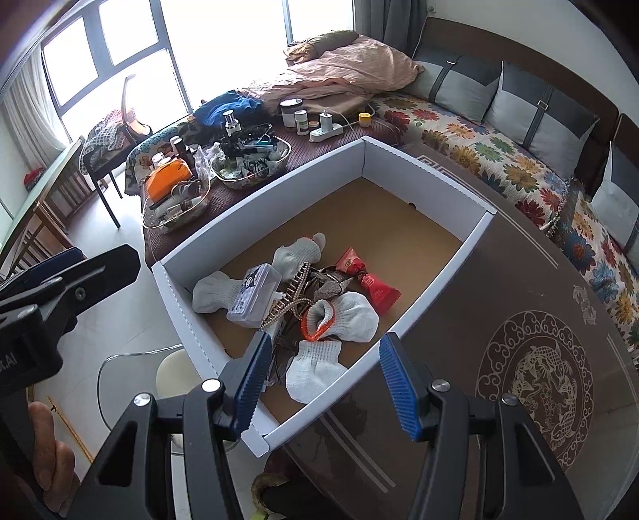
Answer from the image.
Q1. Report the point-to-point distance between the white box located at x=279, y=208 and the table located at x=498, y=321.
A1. 44.7 centimetres

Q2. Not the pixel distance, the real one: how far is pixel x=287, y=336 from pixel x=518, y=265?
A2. 47.7 centimetres

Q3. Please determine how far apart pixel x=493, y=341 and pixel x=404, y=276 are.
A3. 19.5 centimetres

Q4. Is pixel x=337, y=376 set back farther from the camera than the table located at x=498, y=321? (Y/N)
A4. N

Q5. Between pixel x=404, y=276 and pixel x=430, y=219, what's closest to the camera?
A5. Pixel x=404, y=276

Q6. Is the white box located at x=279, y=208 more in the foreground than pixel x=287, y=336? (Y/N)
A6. N

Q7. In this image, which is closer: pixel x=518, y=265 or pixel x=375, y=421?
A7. Pixel x=375, y=421

